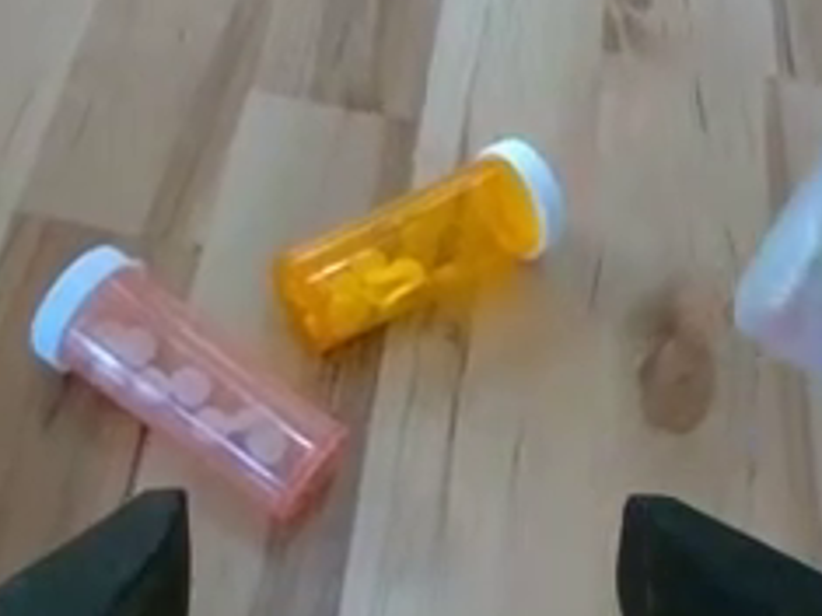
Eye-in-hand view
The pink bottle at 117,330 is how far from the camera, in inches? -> 8.9 in
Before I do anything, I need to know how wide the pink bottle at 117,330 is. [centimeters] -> 2.2 cm
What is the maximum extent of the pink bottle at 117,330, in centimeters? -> 6.5 cm
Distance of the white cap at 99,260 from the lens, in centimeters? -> 22.7 cm
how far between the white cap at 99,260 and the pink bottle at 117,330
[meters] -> 0.014 m
